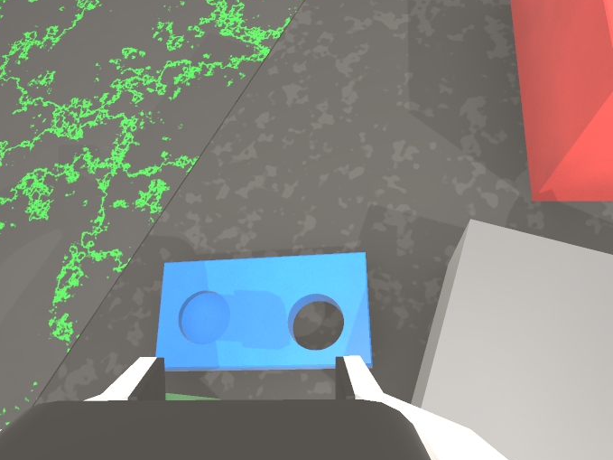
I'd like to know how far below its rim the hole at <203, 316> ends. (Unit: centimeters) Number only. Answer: 0.4
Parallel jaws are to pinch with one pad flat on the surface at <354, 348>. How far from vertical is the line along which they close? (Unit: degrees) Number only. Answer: 0
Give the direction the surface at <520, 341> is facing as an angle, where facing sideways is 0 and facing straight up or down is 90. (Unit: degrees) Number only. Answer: 90
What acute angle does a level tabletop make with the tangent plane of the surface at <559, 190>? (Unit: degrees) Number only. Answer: 90
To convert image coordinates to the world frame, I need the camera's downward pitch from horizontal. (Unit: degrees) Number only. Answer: 68
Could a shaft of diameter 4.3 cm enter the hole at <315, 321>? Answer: no
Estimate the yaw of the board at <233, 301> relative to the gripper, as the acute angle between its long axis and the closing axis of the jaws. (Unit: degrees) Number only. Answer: 0
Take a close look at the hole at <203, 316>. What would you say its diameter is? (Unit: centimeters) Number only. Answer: 2.2
